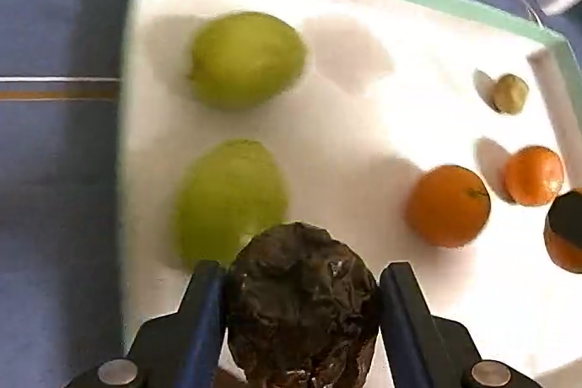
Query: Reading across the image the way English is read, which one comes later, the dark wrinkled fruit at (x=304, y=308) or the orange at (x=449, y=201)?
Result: The orange
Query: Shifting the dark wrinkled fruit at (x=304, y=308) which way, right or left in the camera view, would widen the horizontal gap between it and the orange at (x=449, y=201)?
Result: Left
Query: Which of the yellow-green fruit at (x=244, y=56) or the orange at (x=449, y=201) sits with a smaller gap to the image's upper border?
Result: The yellow-green fruit
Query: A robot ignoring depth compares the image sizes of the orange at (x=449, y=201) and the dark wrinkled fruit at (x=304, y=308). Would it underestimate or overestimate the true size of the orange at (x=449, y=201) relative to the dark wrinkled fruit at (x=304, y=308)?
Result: Underestimate
